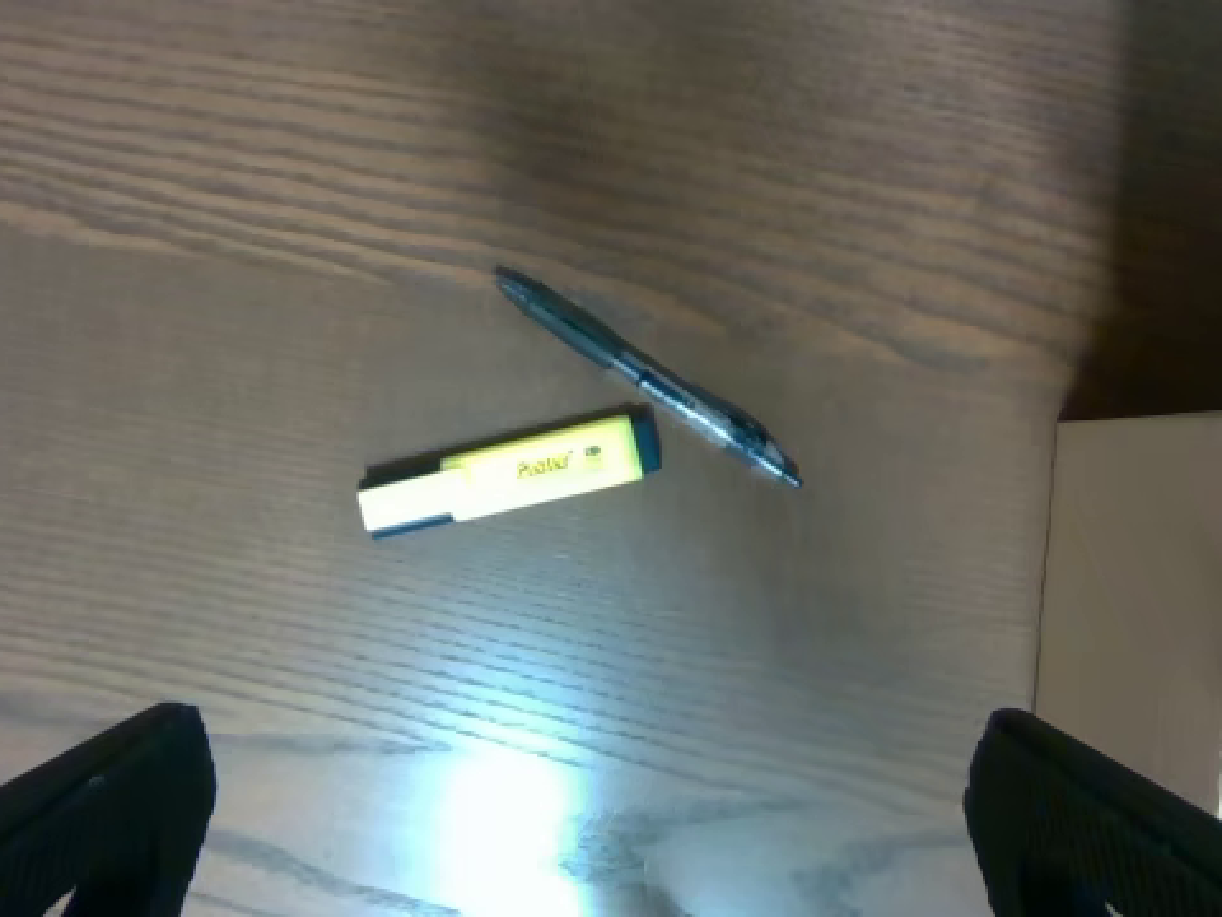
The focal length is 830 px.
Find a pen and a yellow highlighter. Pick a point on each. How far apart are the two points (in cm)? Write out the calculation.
Pen: pixel (711, 416), depth ≈ 32.3 cm
Yellow highlighter: pixel (462, 485), depth ≈ 31.7 cm
Gap across the image ≈ 10.0 cm
Depth gap = 32.3 - 31.7 = 0.6 cm
Distance = sqrt(gap across the image^2 + depth gap^2) = sqrt(10.0^2 + 0.6^2) = 10.0 cm
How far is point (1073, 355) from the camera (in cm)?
33.1
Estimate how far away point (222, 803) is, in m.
0.335
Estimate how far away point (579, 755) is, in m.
0.335
